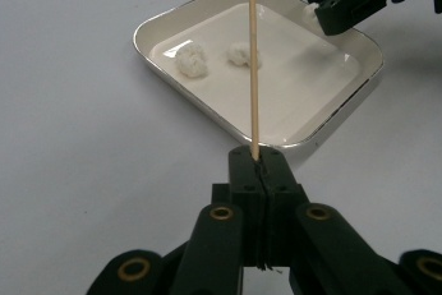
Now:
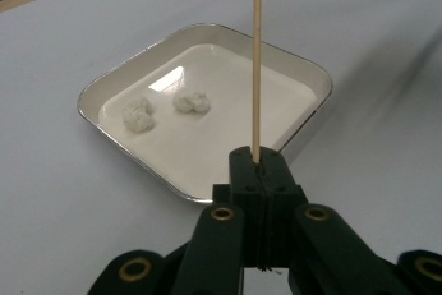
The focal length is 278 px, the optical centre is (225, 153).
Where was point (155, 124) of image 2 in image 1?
[208, 72]
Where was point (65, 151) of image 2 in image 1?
[119, 85]
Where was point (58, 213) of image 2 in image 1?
[117, 142]
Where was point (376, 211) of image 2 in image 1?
[413, 176]
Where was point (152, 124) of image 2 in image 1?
[205, 72]
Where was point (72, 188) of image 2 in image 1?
[129, 120]
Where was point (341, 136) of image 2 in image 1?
[383, 107]
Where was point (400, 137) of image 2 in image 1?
[436, 116]
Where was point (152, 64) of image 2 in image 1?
[204, 13]
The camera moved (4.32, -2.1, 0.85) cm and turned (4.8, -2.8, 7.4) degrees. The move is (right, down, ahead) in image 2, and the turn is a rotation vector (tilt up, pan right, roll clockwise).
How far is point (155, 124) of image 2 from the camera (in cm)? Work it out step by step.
Same point in image 1: (208, 72)
Lens distortion: small
Corrected for the turn = (208, 72) rotated by (-4.8, 2.8, -7.4) degrees = (213, 99)
Shift in x = 213 - 155 = 58 px
Pixels from centre = 213 - 225 = -12 px
Depth = (focal length * move right - pixels from centre * move ahead) / shift = (278 * 4.32 - (-12) * 0.85) / 58 = (1200.96 - (-10.2)) / 58 = 1211.16 / 58 = 20.9 cm
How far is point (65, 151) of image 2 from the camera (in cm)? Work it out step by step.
Same point in image 1: (119, 85)
Lens distortion: small
Corrected for the turn = (119, 85) rotated by (-4.8, 2.8, -7.4) degrees = (130, 123)
Shift in x = 130 - 65 = 65 px
Pixels from centre = 130 - 225 = -95 px
Depth = (focal length * move right - pixels from centre * move ahead) / shift = (278 * 4.32 - (-95) * 0.85) / 65 = (1200.96 - (-80.75)) / 65 = 1281.71 / 65 = 19.7 cm
